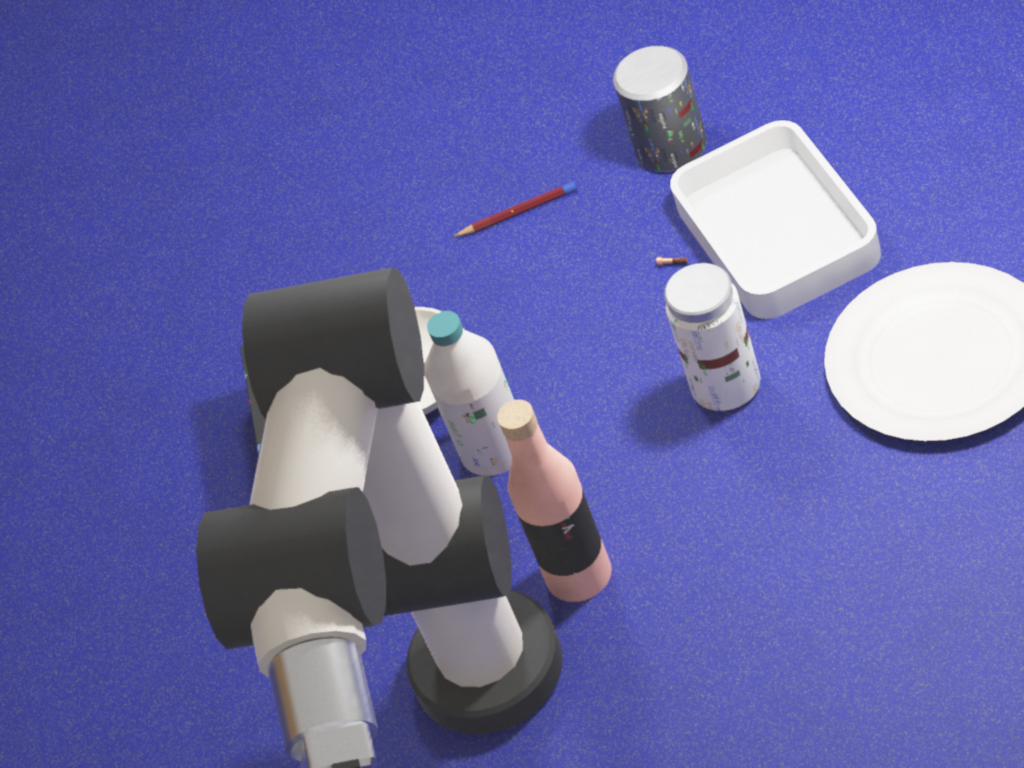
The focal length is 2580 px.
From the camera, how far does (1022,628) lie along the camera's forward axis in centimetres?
214.2

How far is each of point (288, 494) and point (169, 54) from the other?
1.173m

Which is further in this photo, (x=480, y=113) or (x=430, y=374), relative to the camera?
(x=480, y=113)

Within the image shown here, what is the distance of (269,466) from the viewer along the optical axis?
184.6 centimetres

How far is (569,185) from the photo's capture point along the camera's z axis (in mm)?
2588

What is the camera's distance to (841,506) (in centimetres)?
226.6

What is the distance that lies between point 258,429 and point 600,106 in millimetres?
534

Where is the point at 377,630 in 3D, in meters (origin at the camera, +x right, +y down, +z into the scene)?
(-0.120, 0.221, 2.307)

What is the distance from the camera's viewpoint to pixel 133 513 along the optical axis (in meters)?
2.468

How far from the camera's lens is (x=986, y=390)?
230.2 cm

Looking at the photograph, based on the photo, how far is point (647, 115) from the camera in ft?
8.249

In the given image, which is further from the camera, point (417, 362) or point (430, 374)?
point (430, 374)

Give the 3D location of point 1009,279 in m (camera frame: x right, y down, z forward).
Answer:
(0.456, -0.096, 2.363)

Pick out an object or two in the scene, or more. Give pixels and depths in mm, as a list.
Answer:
- tray (776,219): 2497 mm
- can (660,108): 2507 mm

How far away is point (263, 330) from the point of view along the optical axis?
73.55 inches

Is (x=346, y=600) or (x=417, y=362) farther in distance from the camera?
(x=417, y=362)

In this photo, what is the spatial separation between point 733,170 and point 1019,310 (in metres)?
0.351

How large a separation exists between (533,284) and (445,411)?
9.75 inches
